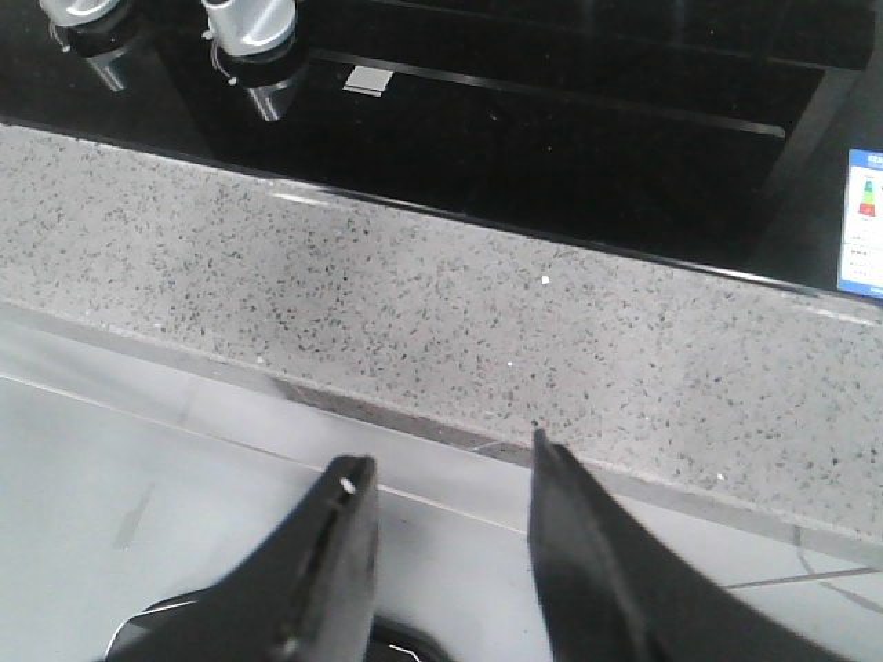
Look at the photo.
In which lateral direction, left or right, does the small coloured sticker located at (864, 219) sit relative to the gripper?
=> I'd say right.
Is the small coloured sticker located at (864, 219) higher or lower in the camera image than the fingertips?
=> In the camera image, the small coloured sticker located at (864, 219) appears higher than the fingertips.
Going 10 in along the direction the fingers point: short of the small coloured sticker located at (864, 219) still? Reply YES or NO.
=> NO
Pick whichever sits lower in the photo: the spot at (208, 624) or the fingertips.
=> The spot at (208, 624) is lower in the photo.
